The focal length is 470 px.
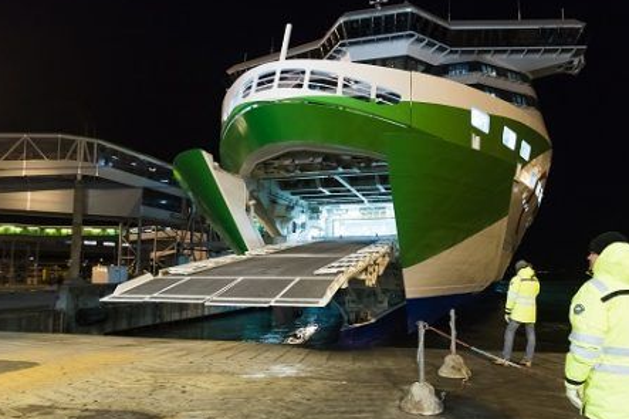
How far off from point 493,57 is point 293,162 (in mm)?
13667

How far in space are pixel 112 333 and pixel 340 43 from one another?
15.6 meters

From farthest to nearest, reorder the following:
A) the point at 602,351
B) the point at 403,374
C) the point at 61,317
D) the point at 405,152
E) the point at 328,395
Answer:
1. the point at 61,317
2. the point at 405,152
3. the point at 403,374
4. the point at 328,395
5. the point at 602,351

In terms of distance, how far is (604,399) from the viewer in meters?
2.28

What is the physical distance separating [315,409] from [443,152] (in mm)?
7375

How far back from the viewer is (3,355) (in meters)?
7.75

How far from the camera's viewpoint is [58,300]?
59.0 feet

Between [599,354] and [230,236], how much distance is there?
12.3m

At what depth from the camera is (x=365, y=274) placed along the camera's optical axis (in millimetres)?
10235

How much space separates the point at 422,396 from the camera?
426 centimetres

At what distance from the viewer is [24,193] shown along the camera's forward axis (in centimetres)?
2645

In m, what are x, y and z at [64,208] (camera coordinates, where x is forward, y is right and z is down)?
(26.98, -13.58, -0.01)

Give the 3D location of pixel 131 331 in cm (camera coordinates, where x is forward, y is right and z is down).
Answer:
(2040, -777, 525)

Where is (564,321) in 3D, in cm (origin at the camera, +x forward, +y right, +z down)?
(2161, 1233, 550)

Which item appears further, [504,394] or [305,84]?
[305,84]

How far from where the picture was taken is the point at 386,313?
1279cm

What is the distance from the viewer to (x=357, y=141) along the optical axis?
10.7 m

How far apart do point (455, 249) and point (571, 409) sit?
283 inches

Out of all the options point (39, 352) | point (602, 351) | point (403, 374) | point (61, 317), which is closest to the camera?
point (602, 351)

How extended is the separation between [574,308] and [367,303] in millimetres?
11020

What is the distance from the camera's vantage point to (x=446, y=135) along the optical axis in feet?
34.8

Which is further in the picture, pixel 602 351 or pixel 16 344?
pixel 16 344

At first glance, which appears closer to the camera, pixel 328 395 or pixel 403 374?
pixel 328 395
